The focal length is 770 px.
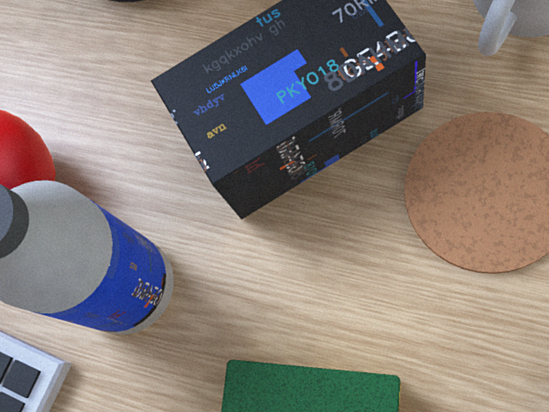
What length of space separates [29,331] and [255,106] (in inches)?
7.66

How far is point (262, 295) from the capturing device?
0.437 m

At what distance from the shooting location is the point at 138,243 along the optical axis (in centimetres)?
39.6

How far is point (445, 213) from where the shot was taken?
428 millimetres

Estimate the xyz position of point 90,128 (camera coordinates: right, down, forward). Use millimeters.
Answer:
(-115, -49, 483)

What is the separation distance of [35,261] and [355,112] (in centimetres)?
17.9

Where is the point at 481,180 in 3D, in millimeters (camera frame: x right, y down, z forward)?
(117, -14, 429)

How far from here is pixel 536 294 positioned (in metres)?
0.412

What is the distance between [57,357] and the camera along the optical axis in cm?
44.4

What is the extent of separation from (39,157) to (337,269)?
17.9cm

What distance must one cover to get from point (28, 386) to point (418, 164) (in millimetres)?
252

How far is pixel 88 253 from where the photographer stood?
33.5 centimetres

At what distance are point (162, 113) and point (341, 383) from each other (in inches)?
7.93

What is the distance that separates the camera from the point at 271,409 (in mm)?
390

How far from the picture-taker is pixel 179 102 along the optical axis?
0.397 metres

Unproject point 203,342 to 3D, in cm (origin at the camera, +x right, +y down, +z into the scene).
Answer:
(-4.1, 7.8, 43.6)

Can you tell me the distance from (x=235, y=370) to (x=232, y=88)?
146 millimetres

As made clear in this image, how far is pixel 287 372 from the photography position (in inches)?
15.49
